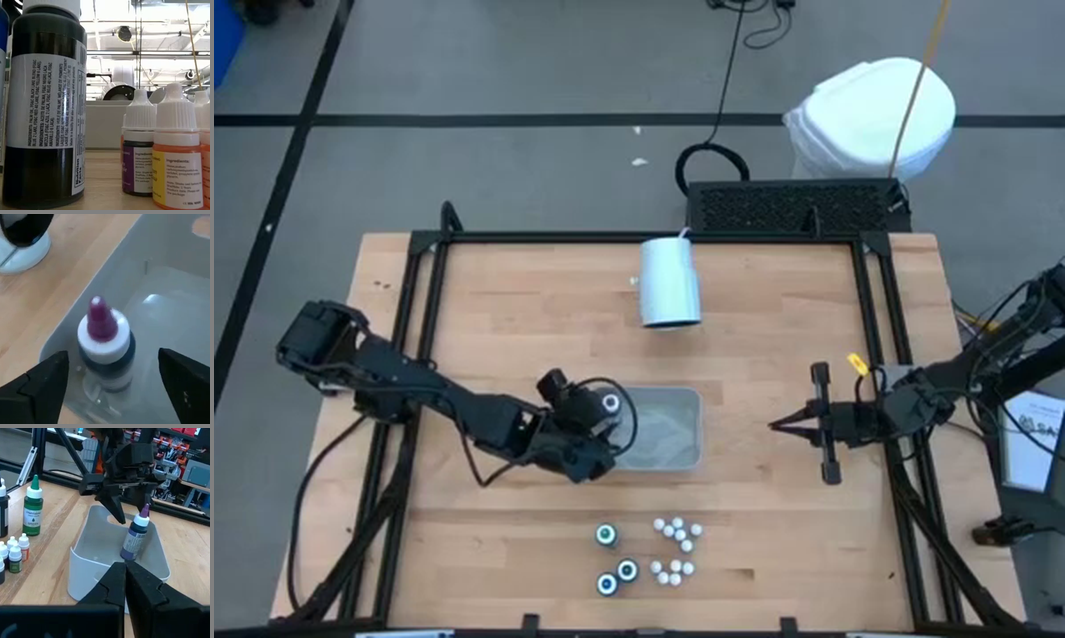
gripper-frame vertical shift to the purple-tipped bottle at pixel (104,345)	up by 1 centimetre
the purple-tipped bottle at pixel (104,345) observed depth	9 centimetres
